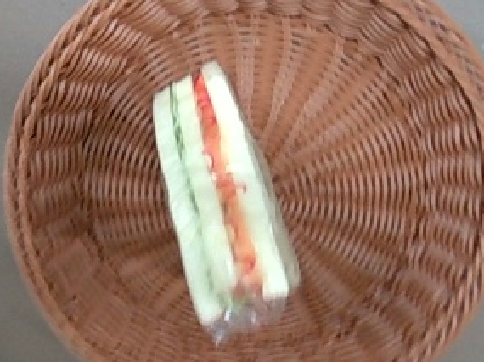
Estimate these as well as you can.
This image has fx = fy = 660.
**Which of the image's two halves, left or right, should you print if you want the part of the reddish-brown wicker basket at (367,96) out of the print?**
left

**Which of the sandwich at (240,262) or the reddish-brown wicker basket at (367,96) would be the wrong answer to 'which is bigger in real life?'**
the sandwich

